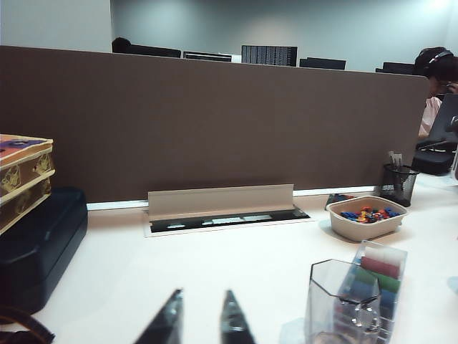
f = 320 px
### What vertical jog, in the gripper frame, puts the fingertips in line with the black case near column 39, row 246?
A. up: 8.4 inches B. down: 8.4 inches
B.

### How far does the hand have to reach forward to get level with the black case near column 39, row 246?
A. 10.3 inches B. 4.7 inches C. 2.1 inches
A.

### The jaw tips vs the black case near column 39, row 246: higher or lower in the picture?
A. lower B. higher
A.

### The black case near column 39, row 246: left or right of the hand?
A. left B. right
A.

